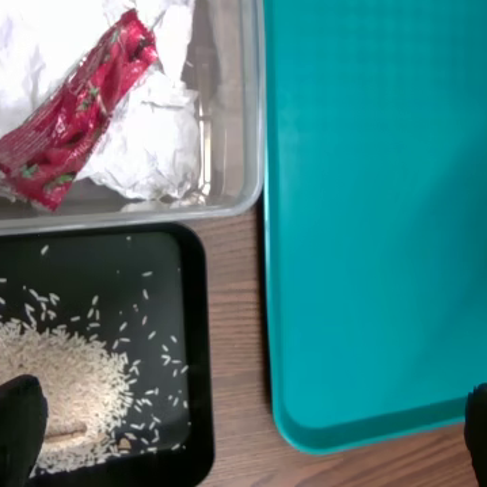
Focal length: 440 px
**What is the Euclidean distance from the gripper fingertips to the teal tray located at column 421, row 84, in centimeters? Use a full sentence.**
Measured at the fingertips, my distance to the teal tray located at column 421, row 84 is 35.4 cm.

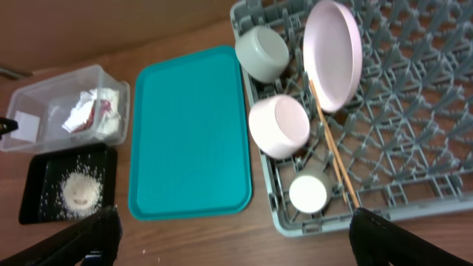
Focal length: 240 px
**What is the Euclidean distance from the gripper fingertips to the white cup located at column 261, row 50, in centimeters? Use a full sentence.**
Measured at the fingertips, my distance to the white cup located at column 261, row 50 is 40.1 cm.

